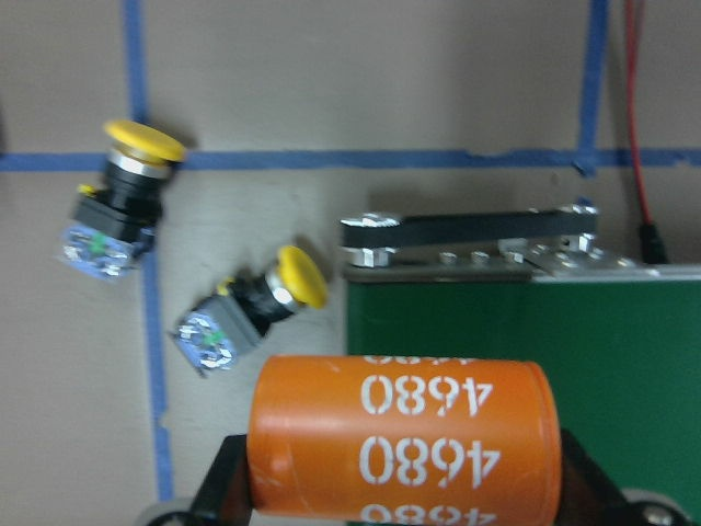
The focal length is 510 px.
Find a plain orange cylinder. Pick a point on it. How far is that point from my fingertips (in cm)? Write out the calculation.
Where the fingertips would meet: pixel (392, 447), depth ≈ 16.0 cm
Plain orange cylinder: pixel (370, 438), depth ≈ 12.7 cm
Ahead = object depth - fingertip depth = 12.7 - 16.0 = -3.3 cm
Right of the fingertips ≈ -0.8 cm
Down from the fingertips ≈ -1.4 cm
Total distance = √(ahead² + right² + down²) = √((-3.3)² + (-0.8)² + (-1.4)²) = 3.7 cm
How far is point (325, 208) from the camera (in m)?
0.281
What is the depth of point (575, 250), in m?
0.243
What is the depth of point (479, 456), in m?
0.125
